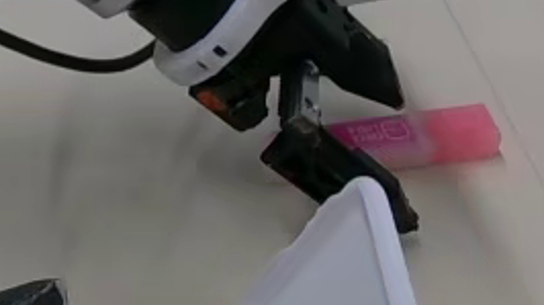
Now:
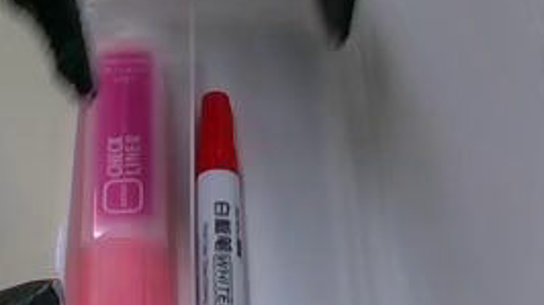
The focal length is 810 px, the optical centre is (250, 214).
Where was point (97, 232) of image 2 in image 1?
out of view
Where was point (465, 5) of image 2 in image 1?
out of view
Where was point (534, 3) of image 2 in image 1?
out of view
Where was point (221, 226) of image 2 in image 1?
out of view
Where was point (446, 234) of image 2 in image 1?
out of view
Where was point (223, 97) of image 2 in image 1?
out of view
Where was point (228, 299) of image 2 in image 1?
out of view
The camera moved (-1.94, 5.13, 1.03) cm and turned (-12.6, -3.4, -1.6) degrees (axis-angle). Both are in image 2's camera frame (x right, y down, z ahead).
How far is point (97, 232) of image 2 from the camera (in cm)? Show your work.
Match in image 1: out of view, so can't triangulate
Depth by eye ≈ 23.0 cm
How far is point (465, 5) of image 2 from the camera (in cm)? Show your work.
Match in image 1: out of view, so can't triangulate
Depth by eye ≈ 21.1 cm
